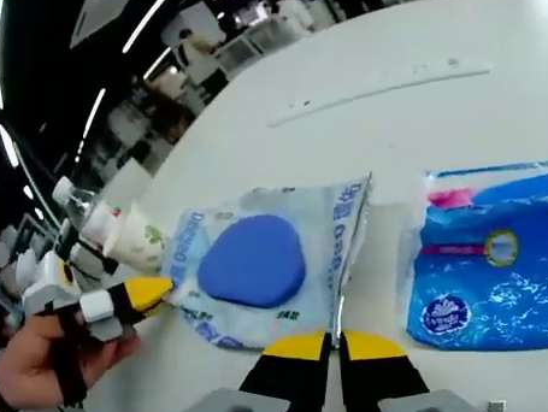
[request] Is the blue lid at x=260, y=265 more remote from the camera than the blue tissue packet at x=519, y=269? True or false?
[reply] True.
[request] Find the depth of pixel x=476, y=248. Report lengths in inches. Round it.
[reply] 4 in.
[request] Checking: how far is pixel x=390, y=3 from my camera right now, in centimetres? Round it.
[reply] 179 cm.
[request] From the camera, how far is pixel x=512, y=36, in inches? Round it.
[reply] 7 in.
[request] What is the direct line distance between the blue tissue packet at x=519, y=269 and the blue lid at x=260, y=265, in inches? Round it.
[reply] 6 in.
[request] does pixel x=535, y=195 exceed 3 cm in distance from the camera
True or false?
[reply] True.
